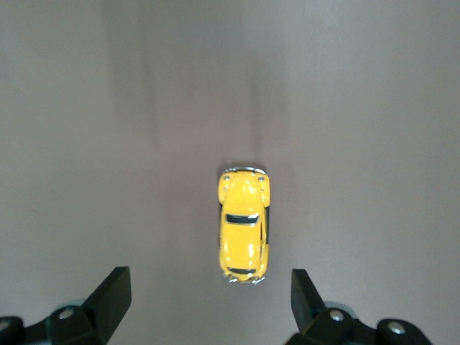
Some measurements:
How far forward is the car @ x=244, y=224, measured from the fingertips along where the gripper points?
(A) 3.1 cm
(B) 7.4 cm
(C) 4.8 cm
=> (B)
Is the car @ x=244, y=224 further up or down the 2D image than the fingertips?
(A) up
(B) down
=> (A)
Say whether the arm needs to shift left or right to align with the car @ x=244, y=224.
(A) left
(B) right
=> (B)
